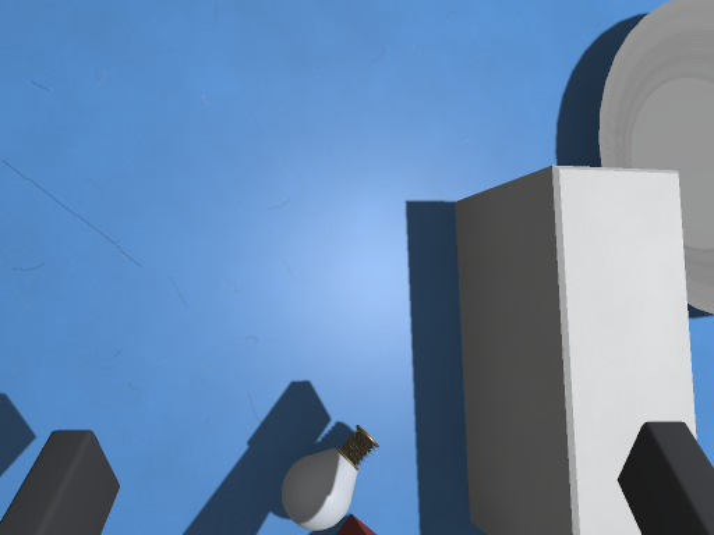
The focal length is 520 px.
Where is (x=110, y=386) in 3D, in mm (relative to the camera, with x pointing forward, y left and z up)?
(183, 87, -42)

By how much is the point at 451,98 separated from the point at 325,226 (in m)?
0.08

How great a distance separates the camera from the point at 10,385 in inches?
6.85

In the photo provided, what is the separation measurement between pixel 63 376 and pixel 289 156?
11.4 centimetres

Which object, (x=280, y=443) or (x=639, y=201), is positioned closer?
(x=639, y=201)

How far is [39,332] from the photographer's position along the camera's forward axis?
177 millimetres

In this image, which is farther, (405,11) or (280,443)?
(405,11)

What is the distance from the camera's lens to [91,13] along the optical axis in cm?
18.8

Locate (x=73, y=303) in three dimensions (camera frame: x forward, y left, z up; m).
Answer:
(0.181, 0.099, -0.012)

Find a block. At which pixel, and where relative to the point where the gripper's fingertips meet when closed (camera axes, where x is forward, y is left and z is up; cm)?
(569, 342), offset (5.4, -6.3, 1.5)

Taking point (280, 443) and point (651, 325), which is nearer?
point (651, 325)

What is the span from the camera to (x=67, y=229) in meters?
0.18

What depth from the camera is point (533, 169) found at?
239mm

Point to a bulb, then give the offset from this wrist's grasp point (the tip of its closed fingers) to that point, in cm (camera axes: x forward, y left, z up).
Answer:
(325, 482), offset (7.4, 1.3, -3.6)

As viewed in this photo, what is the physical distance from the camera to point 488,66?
23.5cm

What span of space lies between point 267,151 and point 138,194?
50mm

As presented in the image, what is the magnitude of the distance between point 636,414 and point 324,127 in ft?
0.50

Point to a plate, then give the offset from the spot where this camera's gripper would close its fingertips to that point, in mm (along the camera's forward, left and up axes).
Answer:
(670,121), offset (154, -154, 111)

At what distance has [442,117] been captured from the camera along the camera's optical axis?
0.744ft

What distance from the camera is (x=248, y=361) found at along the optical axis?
197 millimetres
